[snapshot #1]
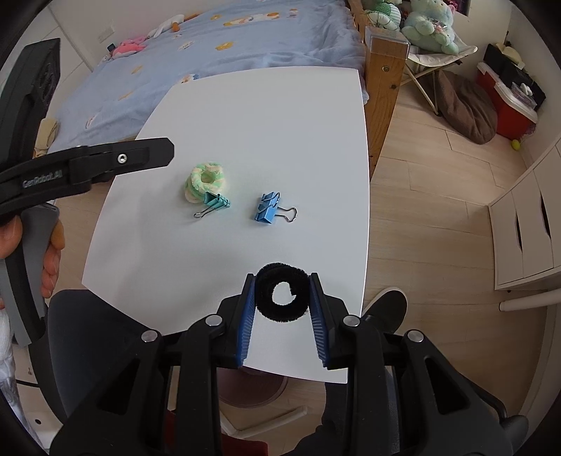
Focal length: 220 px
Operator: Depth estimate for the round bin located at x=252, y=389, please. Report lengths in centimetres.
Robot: The round bin located at x=252, y=389 sits about 43.8 cm away.
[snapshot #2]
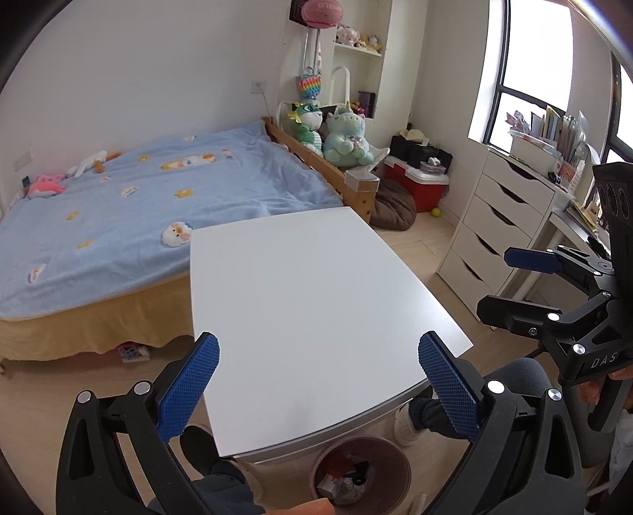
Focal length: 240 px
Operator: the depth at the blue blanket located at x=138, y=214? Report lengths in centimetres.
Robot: That's 58.5 cm.
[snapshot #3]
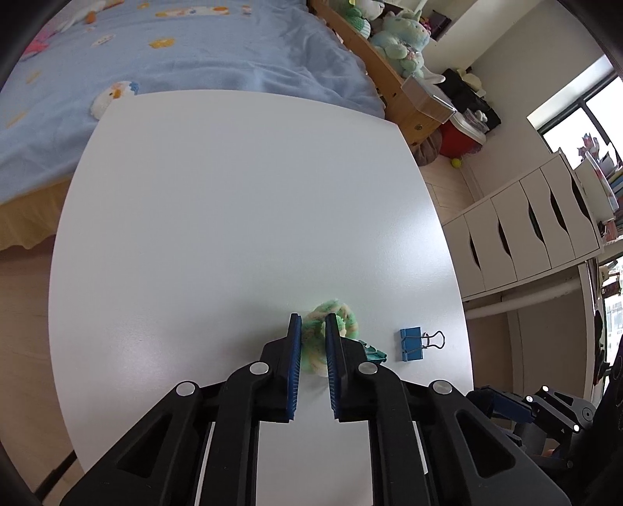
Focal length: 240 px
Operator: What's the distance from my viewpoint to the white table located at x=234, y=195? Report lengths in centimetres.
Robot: It's about 15.2 cm away.
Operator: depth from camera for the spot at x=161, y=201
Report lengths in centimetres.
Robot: Close to 13.2 cm.
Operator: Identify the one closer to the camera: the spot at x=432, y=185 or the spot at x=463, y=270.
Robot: The nearer one is the spot at x=463, y=270.
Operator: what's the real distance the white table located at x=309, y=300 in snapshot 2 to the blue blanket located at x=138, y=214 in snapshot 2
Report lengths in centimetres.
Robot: Approximately 63.6 cm.
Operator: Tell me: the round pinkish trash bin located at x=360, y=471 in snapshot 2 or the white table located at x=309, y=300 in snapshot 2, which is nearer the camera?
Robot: The white table is the nearer one.
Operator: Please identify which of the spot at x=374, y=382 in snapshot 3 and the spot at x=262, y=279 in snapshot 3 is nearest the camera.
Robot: The spot at x=374, y=382 in snapshot 3, I think.
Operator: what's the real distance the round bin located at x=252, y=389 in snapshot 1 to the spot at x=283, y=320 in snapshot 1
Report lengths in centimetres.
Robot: 49.3 cm or so.
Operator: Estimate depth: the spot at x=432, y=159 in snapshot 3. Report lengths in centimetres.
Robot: Depth: 110.1 cm.
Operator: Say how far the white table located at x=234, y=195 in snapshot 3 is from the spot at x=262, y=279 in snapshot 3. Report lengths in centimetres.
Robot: I'd say 6.2 cm.
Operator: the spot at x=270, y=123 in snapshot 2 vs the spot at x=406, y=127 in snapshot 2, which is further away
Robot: I think the spot at x=406, y=127 in snapshot 2.
